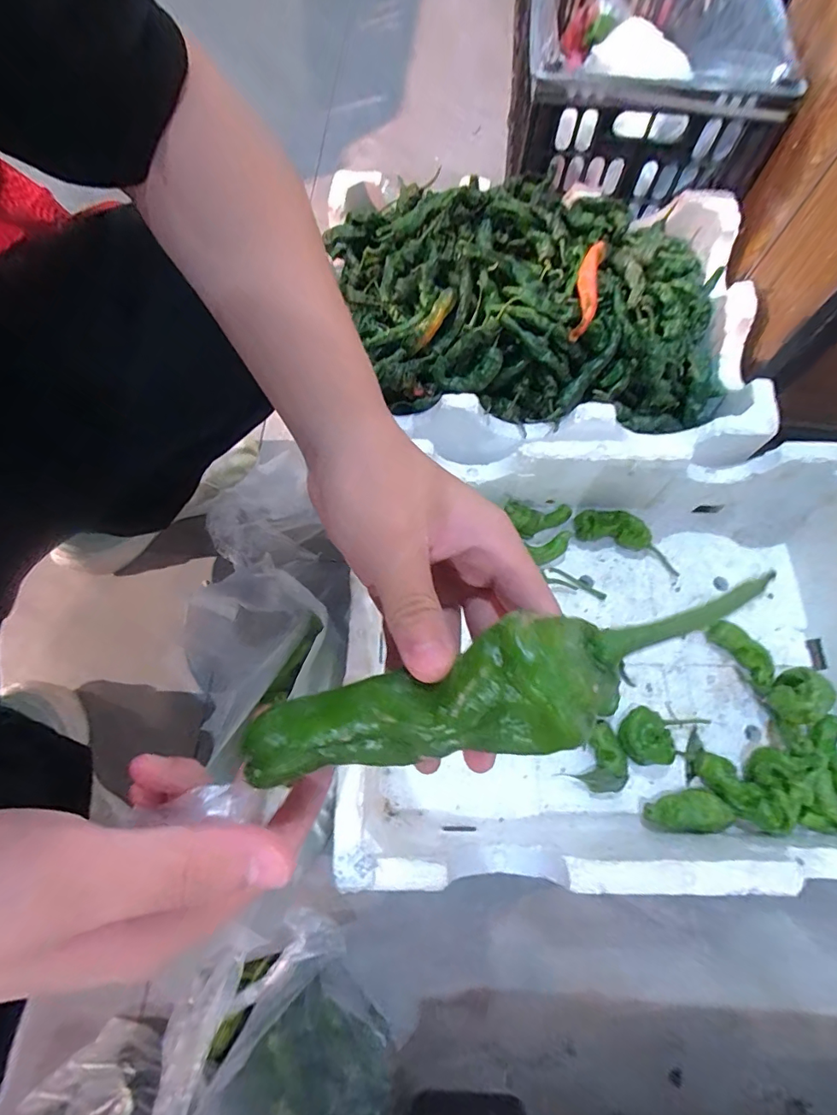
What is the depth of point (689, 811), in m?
0.508
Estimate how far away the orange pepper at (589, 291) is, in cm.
58.5
